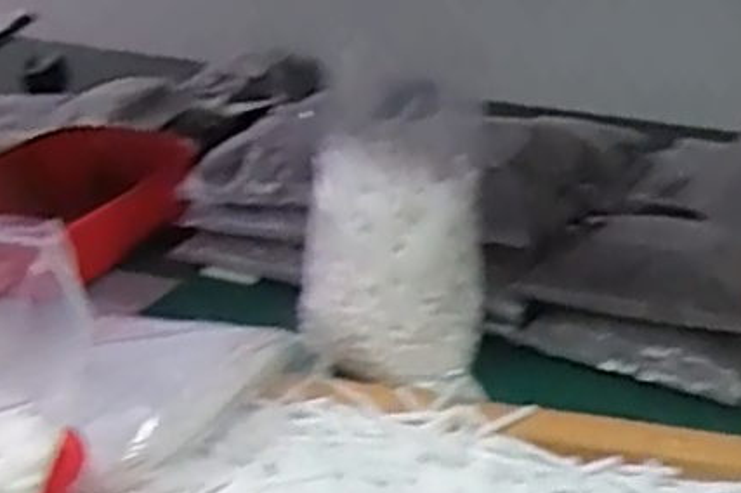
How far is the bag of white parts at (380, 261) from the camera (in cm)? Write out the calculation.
Endpoints: (388, 141), (386, 382)
Real size ≈ 17.7 cm
Size in the image = √((388 - 386)² + (382 - 141)²) = 241 px
Focal length ≈ 990 px
Distance = focal length · real size / size in the image = 990 · 17.7 / 241 = 72.7 cm
